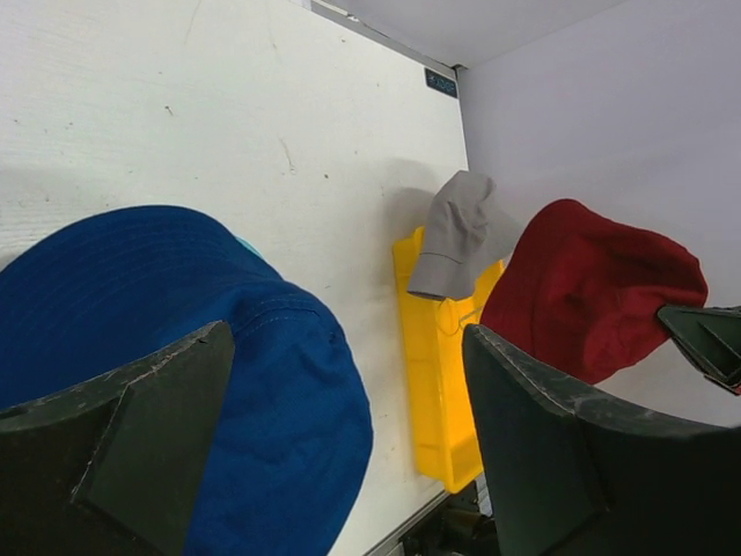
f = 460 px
> Using the camera's axis convention (x right, y down, z forward), give the vector in centimeters that goes from the gripper's fingertips to the blue hat.
(-11.9, -1.8, 9.2)
